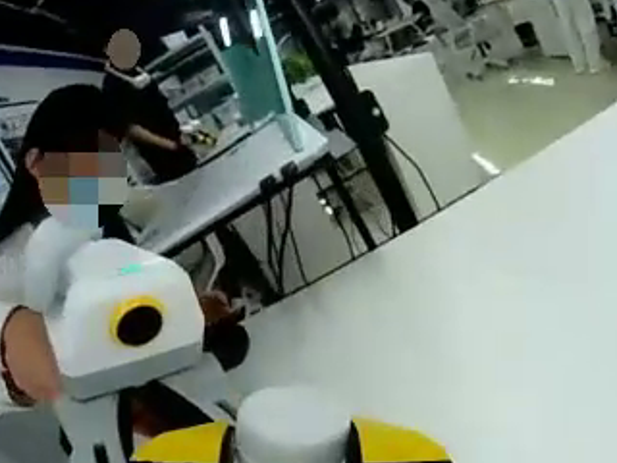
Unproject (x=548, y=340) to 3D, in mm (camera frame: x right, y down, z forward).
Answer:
(172, 76, 247)

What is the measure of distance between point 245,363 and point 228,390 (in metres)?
0.218

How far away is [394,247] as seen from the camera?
0.468 m

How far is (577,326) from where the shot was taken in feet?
0.791

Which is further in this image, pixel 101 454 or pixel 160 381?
pixel 160 381

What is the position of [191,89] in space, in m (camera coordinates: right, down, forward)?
(-1.411, -1.754, 4.658)

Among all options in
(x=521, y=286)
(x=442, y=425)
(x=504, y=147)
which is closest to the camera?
(x=442, y=425)

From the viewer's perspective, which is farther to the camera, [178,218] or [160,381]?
[178,218]

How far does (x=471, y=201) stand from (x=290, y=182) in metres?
0.228

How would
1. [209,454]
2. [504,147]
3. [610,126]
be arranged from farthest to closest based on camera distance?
[504,147] > [610,126] > [209,454]

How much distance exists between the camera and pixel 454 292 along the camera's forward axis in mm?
348

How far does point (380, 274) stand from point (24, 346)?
1.131ft

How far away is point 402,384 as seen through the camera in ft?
0.943

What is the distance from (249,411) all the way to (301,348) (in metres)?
0.289

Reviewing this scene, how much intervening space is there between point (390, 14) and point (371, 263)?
5.153 meters

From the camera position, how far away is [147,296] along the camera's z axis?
16.0 centimetres

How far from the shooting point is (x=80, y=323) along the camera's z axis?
148mm

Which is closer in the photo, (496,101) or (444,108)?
(444,108)

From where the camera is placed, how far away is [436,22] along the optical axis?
4.427 m

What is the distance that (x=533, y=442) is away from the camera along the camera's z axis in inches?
7.51

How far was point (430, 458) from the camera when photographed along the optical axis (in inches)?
3.21

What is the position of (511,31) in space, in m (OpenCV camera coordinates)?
(2.293, -2.215, 3.740)

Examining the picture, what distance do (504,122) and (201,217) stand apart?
9.565ft
